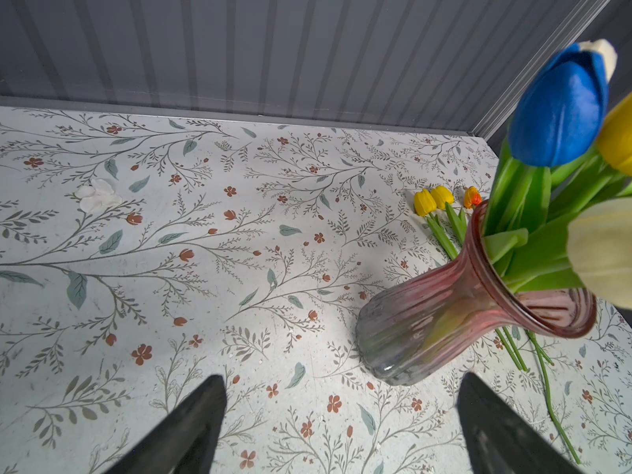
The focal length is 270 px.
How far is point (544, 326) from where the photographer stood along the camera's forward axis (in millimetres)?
139

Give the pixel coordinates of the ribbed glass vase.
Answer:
(434, 324)

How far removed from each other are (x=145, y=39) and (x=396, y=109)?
1.523ft

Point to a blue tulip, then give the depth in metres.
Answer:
(556, 110), 0.099 metres

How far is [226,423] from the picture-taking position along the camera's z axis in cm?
26.0

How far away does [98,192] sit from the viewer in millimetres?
345

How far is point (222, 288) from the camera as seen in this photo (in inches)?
12.74

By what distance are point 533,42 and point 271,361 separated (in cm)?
80.6

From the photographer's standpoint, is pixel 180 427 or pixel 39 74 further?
pixel 39 74

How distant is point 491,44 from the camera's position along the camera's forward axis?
52.6 centimetres

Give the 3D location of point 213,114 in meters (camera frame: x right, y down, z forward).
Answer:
(-0.169, -0.193, 0.465)

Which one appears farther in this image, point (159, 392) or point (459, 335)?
point (159, 392)

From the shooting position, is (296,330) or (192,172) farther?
(192,172)

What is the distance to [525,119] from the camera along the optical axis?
0.353ft

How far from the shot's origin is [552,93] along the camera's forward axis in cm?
9.8

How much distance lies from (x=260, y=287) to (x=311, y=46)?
0.369m

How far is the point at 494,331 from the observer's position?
0.394 m

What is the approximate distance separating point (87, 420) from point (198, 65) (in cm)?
42.2

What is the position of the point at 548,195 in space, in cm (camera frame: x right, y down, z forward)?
(13.0, -2.2, 13.7)
